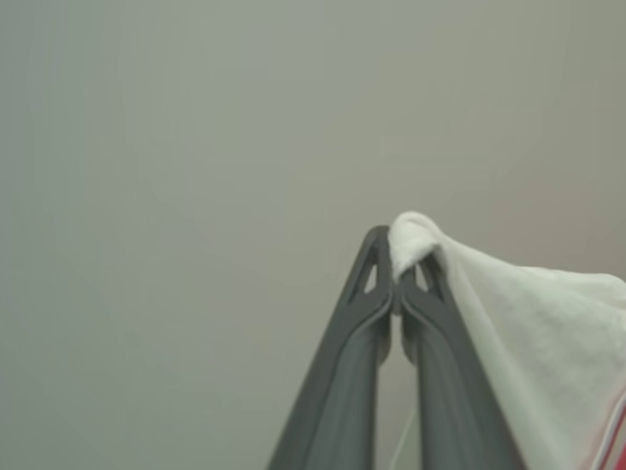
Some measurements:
how far away is the surface at 316,38 from the camera in this shot
Answer in a sentence. The surface at 316,38 appears at a camera distance of 33.1 centimetres.
Of the surface at 158,24 and the surface at 78,224, which has the smaller depth? Answer in a sentence. In the comparison between the surface at 158,24 and the surface at 78,224, the closer to the camera is the surface at 158,24.
Straight-line distance, the surface at 78,224 to the surface at 316,38? Answer in a sentence. The Euclidean distance from the surface at 78,224 to the surface at 316,38 measures 26.1 centimetres.
Compute the depth of the surface at 152,88 in camera coordinates. Answer in a sentence. The depth of the surface at 152,88 is 35.5 centimetres.
What's the z-distance of the surface at 200,109 from the camera? Answer in a sentence. The surface at 200,109 has a depth from the camera of 35.5 centimetres.
Could you work out the distance between the surface at 158,24 and the surface at 86,222? Answer in a sentence. Going straight from the surface at 158,24 to the surface at 86,222 covers 17.9 centimetres.
Depth of the surface at 345,77 from the viewer? Answer in a sentence. The z-distance from the camera to the surface at 345,77 is 33.4 centimetres.
Between the surface at 152,88 and the surface at 200,109, how far is it? Answer in a sentence. The surface at 200,109 and the surface at 152,88 sit about 4.1 centimetres from each other.
